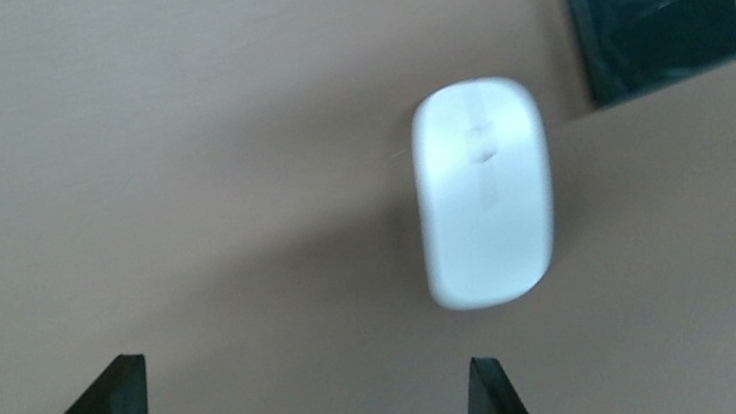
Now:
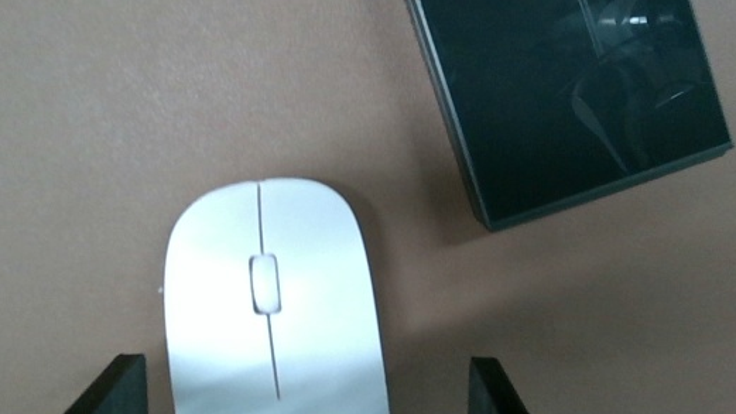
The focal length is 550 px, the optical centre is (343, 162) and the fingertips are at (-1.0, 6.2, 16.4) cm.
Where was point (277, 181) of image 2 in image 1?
[486, 81]
